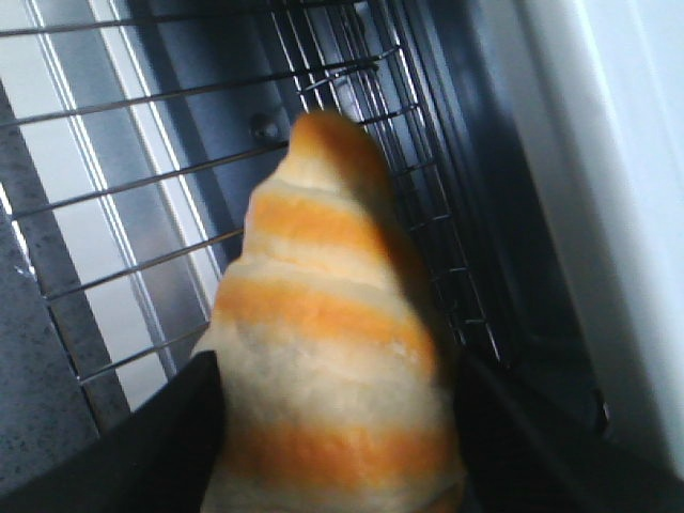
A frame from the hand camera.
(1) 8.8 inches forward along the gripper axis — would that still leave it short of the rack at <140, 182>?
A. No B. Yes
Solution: A
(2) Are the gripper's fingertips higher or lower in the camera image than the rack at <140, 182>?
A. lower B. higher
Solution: A
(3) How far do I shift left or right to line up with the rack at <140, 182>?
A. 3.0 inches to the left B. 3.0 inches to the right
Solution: A
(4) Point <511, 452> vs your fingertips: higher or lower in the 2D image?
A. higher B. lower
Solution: B
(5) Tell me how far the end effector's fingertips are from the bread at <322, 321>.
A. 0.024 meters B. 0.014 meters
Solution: A
